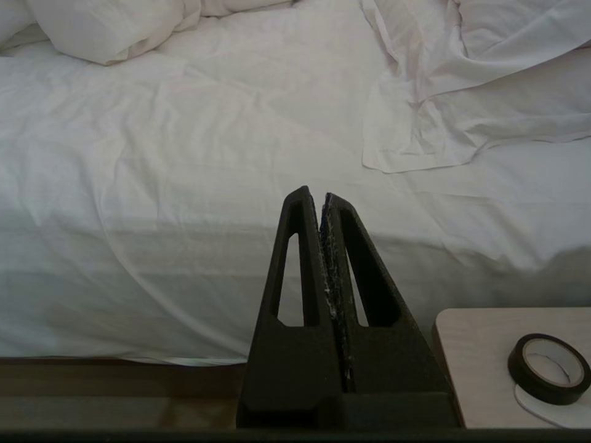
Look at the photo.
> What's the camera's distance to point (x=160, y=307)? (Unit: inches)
18 in.
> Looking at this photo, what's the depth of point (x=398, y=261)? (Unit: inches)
16 in.
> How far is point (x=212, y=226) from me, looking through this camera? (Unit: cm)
40 cm.
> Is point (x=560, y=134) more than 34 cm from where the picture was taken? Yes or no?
Yes.
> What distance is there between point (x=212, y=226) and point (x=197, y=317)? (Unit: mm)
124 mm.
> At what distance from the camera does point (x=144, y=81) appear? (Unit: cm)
60 cm.
